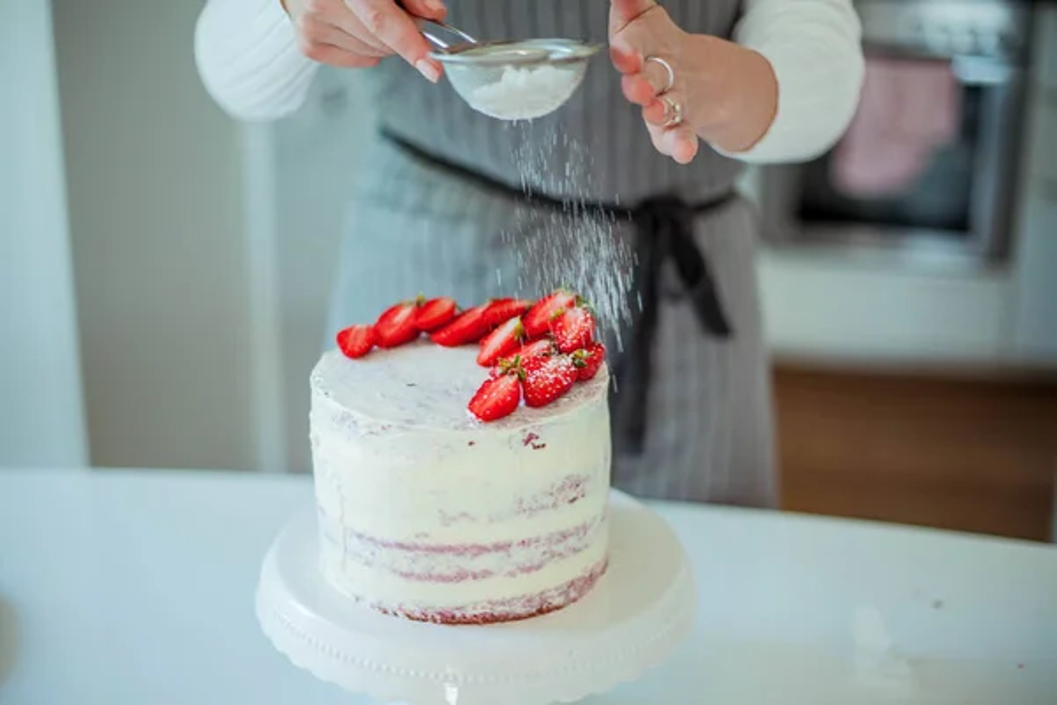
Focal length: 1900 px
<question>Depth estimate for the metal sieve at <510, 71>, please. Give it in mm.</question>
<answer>946mm</answer>
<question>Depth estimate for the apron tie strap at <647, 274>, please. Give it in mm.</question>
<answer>1234mm</answer>
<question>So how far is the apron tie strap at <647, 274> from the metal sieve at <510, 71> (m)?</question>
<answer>0.31m</answer>
